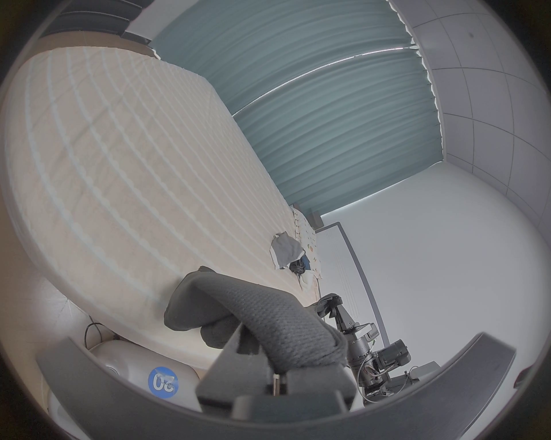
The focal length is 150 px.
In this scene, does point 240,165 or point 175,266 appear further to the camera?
point 240,165

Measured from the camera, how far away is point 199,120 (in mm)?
600

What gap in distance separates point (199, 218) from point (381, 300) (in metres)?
1.324

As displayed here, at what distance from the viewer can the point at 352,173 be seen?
5.704 feet

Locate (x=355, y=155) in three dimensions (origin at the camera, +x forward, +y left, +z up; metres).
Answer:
(1.601, -0.981, 0.786)

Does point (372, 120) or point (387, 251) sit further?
point (372, 120)

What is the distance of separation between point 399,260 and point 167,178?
163.2cm

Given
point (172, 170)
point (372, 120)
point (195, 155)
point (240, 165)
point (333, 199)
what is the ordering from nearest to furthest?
point (172, 170), point (195, 155), point (240, 165), point (372, 120), point (333, 199)

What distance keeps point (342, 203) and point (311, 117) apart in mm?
1213

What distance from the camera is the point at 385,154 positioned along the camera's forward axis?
1.542 m

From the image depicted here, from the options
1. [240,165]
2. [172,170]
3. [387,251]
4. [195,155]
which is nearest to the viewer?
[172,170]

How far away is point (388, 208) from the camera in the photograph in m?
1.529

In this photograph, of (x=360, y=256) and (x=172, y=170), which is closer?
(x=172, y=170)

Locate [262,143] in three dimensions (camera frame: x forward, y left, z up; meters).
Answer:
(1.593, 0.142, 0.872)

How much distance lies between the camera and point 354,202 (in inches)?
76.55

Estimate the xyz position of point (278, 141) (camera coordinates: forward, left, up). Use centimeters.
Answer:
(157.0, -4.5, 89.1)

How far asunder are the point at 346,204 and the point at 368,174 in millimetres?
511

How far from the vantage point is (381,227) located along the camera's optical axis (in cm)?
141.3

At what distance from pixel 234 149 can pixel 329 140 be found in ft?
3.904

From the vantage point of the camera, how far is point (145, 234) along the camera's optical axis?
24.8 cm

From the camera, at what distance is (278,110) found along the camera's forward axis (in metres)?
1.369

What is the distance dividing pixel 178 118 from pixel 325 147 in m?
1.544

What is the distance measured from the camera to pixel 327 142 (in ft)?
5.066
